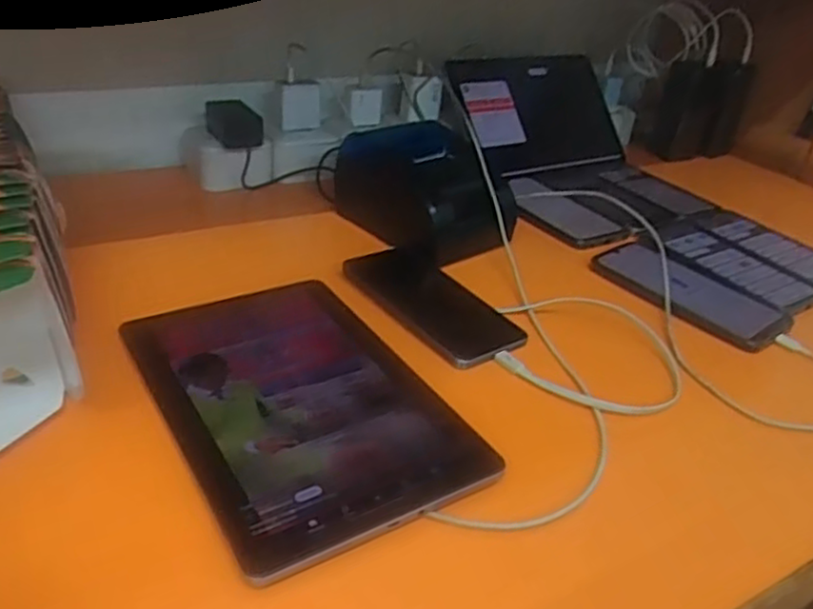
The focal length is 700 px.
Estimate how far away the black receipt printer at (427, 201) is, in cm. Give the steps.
Opposite edges: (332, 194), (490, 195)
Physical size ≈ 15.7 cm
Size in pixels = √((490 - 332)² + (195 - 194)²) = 158 px
Depth = focal length · physical size / size in pixels = 700 · 15.7 / 158 = 69.6 cm
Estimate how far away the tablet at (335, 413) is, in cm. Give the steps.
Opposite edges: (247, 293), (372, 538)
Physical size ≈ 18.4 cm
Size in pixels = √((372 - 247)² + (538 - 293)²) = 275 px
Depth = focal length · physical size / size in pixels = 700 · 18.4 / 275 = 46.8 cm
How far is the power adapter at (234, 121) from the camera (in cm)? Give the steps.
Opposite edges: (205, 123), (263, 123)
Physical size ≈ 6.2 cm
Size in pixels = 263 - 205 = 58 px
Depth = focal length · physical size / size in pixels = 700 · 6.2 / 58 = 74.8 cm
